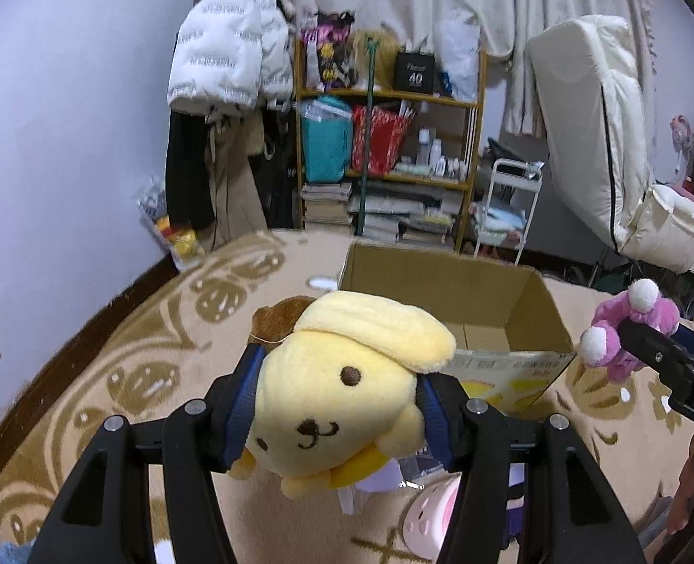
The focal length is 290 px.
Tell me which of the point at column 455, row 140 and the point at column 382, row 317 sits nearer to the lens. The point at column 382, row 317
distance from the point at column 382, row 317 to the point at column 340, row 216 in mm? 1109 mm
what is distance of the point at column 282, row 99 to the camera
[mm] 879 mm
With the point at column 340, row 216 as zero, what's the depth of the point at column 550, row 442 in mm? -1116 mm
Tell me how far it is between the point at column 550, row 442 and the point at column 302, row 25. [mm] 1219 mm
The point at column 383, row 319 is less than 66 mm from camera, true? No
